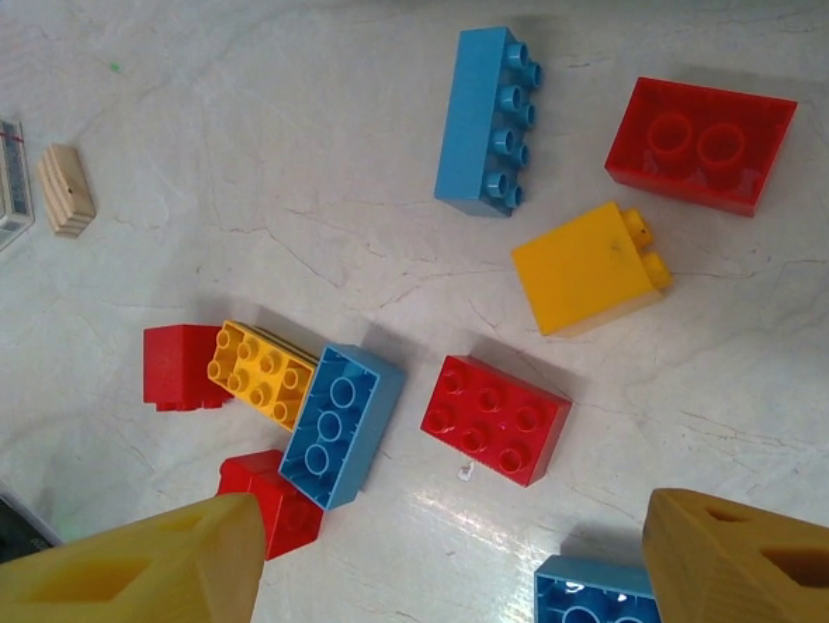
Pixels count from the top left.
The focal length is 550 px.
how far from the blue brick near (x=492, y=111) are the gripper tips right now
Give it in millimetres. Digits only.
151
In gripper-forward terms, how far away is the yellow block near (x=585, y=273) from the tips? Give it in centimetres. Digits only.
9.7
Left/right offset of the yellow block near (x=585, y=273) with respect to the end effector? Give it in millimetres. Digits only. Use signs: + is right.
44
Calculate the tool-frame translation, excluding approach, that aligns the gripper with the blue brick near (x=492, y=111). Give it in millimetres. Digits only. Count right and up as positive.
16, 50
